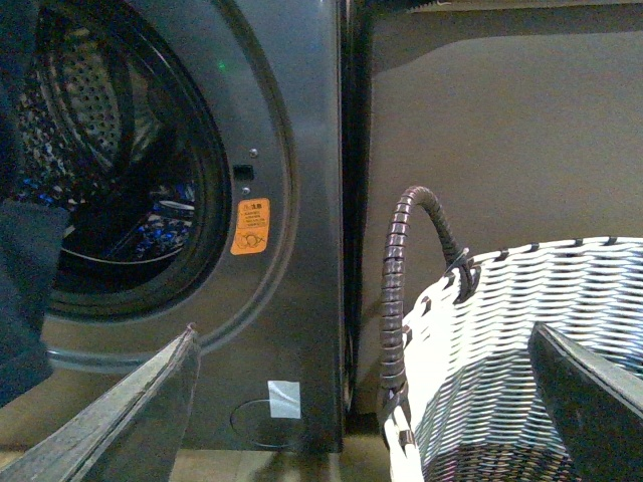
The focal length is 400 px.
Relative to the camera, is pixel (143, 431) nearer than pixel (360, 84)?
Yep.
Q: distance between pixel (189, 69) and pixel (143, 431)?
0.311 meters.
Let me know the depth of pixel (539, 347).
0.091 meters.
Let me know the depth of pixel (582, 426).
0.078 meters.
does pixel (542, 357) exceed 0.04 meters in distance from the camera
Yep.
